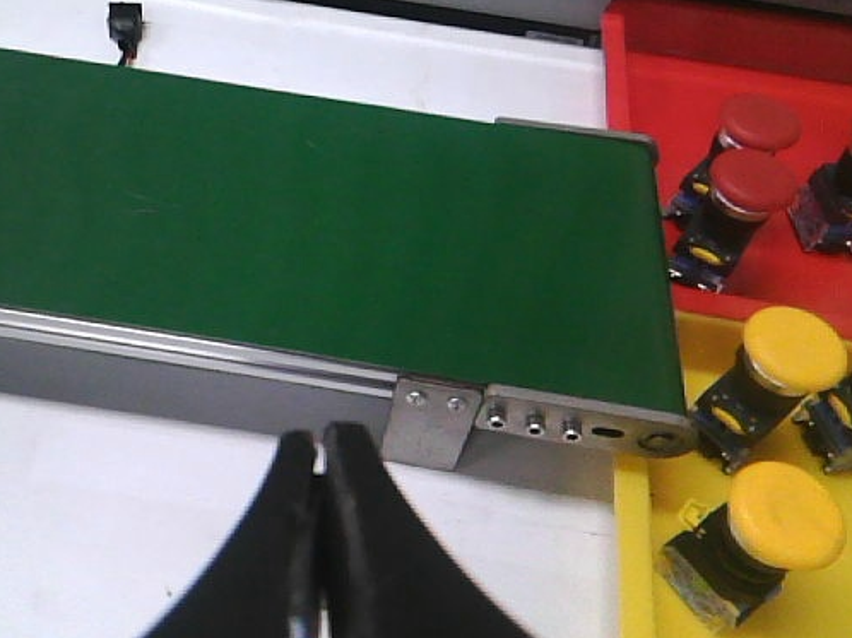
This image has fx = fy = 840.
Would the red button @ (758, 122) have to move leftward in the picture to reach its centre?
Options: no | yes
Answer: yes
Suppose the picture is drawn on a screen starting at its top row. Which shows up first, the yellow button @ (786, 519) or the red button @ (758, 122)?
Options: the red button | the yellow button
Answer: the red button
